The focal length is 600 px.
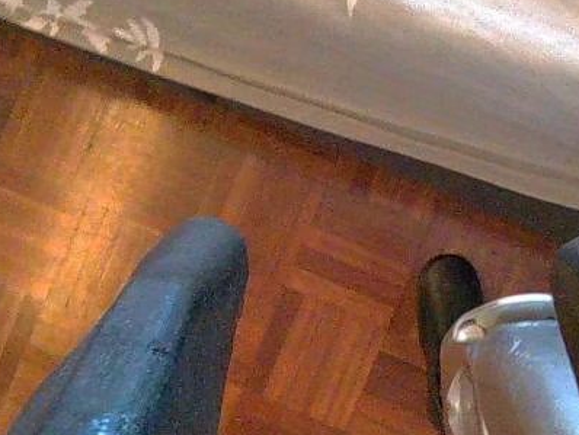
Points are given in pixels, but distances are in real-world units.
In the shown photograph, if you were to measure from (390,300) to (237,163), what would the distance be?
235mm

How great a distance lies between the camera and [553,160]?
0.332 meters

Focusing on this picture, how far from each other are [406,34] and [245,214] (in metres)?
0.428

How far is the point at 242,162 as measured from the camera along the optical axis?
68.1cm

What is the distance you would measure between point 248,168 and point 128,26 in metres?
0.267

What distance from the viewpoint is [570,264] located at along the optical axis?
9.6 centimetres

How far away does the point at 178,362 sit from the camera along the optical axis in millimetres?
67

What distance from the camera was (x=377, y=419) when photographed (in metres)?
0.663

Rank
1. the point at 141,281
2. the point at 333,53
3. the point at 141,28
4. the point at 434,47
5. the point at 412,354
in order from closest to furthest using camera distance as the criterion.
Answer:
the point at 141,281 < the point at 434,47 < the point at 333,53 < the point at 141,28 < the point at 412,354

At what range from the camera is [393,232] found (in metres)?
0.659

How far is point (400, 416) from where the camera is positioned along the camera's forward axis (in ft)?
2.161

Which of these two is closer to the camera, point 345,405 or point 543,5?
point 543,5

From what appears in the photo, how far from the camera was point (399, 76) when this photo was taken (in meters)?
0.314

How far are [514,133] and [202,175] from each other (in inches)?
16.99

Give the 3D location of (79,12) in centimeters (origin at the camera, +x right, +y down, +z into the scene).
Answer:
(-15.4, -15.1, 45.2)

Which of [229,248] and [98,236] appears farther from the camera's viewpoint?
[98,236]

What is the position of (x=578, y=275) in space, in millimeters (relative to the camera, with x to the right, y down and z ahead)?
(48, 10, 92)
